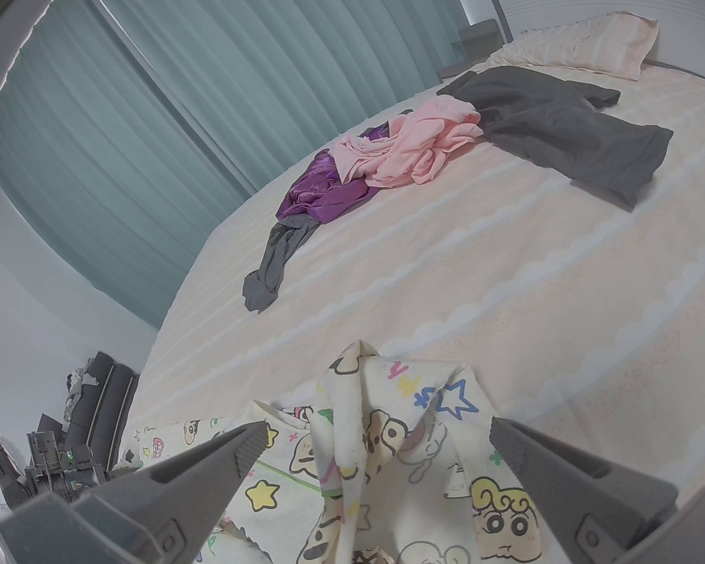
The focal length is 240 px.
Assess if the surface at <569, 365> is at a larger distance from the camera than the surface at <255, 278>. Reply YES or NO.
NO
Please determine how far apart the surface at <317, 356> and the surface at <255, 278> are. [cm]
19.2
Which one is farther, camera-wise: the surface at <379, 100> or the surface at <554, 164>?
surface at <379, 100>
